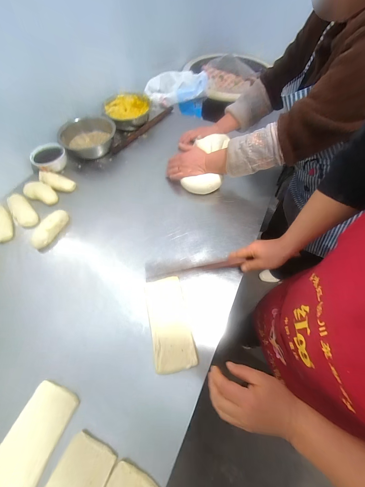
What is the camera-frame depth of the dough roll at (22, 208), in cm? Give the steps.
Edge pixels: (10, 195), (33, 227)
Physical span parallel to the image plane ≈ 12.2 cm
Span in the image = √((33 − 10)² + (227 − 195)²) = 39 px
Focal length ≈ 200 px
Distance = focal length × physical span / span in the image = 200 × 12.2 / 39 = 62.6 cm
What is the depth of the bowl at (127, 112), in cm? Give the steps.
Edge pixels: (103, 108), (150, 108)
Physical span parallel to the image plane ≈ 19.7 cm
Span in the image = 150 − 103 = 47 px
Distance = focal length × physical span / span in the image = 200 × 19.7 / 47 = 83.8 cm
